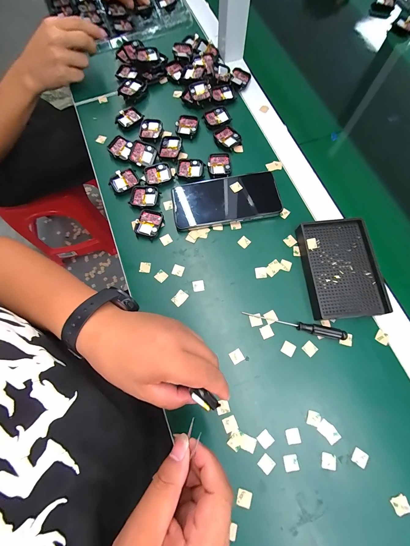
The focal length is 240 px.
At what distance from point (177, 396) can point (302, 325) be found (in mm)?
180

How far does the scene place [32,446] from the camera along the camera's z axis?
0.190 metres

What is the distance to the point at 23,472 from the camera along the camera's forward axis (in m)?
0.178

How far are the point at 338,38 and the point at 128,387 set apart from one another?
6.163 feet

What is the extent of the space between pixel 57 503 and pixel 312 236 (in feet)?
1.304

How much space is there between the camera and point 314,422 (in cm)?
28.5

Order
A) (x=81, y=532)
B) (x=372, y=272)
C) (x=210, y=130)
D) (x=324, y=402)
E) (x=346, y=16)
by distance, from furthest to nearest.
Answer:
(x=346, y=16) → (x=210, y=130) → (x=372, y=272) → (x=324, y=402) → (x=81, y=532)

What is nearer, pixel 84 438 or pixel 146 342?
pixel 146 342

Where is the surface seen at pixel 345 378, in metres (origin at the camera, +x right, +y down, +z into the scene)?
(0.177, 0.133, 0.300)

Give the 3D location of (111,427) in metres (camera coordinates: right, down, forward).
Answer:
(-0.102, 0.169, 0.259)

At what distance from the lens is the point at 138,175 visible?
1.302 feet

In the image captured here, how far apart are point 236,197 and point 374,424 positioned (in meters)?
0.346

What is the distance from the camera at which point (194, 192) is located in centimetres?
37.6

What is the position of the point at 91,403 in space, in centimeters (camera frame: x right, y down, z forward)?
(-11.8, 13.6, 24.7)

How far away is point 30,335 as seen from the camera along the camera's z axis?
0.760 feet

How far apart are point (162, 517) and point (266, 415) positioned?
157mm

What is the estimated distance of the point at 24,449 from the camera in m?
0.183

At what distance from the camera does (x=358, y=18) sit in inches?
46.48

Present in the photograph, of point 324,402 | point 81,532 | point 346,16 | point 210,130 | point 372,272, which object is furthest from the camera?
point 346,16

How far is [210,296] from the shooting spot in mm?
337

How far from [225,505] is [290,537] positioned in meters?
0.161

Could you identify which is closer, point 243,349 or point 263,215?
point 243,349

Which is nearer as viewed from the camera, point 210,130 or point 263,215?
point 263,215
